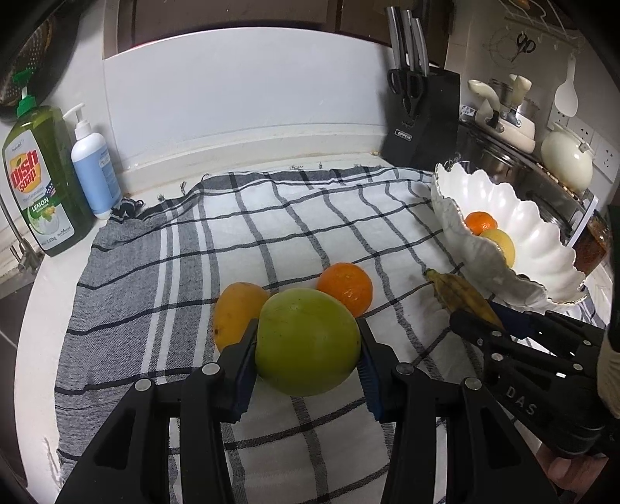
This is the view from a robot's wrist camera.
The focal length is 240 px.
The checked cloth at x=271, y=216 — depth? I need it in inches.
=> 10.9 inches
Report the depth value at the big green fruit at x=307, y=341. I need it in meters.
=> 0.081 meters
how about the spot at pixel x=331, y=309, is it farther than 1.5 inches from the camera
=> yep
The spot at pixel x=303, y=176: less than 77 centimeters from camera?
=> yep
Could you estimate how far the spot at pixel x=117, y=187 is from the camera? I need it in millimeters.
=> 267 millimeters
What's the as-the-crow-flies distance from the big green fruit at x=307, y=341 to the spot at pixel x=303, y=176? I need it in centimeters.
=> 30.9 centimeters
